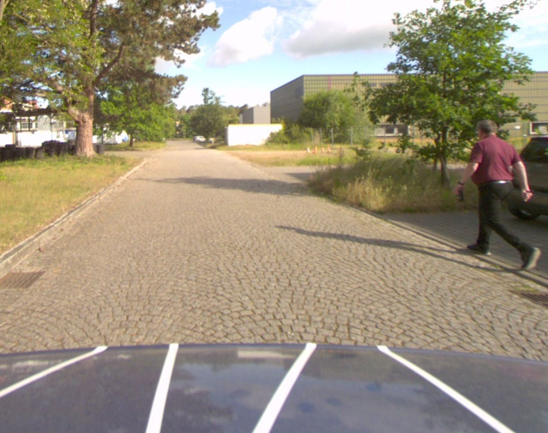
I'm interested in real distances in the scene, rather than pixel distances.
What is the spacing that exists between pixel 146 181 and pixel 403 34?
9.47 m

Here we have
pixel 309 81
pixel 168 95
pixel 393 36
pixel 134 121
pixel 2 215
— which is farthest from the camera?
pixel 309 81

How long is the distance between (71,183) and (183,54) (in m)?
14.1

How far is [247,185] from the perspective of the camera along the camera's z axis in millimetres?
13755

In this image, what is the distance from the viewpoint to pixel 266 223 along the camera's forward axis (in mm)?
8103

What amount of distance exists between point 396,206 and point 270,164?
13461 millimetres

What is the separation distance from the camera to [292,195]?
39.1 feet

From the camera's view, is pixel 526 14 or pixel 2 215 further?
pixel 526 14

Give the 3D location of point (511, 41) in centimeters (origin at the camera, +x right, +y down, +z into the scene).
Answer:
(531, -409, 1038)

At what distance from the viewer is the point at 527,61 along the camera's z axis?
993cm

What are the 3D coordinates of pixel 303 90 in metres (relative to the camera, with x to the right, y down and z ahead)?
(4.21, -18.92, 62.25)

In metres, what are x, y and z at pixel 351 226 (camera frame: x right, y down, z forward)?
(1.36, 0.14, 8.52)

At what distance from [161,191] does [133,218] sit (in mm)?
3978

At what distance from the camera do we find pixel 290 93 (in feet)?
226

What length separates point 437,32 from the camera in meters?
10.4

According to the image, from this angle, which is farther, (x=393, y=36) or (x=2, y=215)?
(x=393, y=36)

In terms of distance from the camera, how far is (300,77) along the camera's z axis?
62775 millimetres

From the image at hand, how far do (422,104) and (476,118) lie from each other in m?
1.35

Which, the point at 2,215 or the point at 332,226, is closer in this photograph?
the point at 2,215

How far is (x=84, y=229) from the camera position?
7348mm

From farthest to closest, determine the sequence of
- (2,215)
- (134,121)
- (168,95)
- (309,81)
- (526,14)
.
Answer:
(309,81) > (134,121) > (168,95) > (526,14) > (2,215)

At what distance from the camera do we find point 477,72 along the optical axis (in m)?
10.1

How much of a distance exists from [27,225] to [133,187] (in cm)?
689
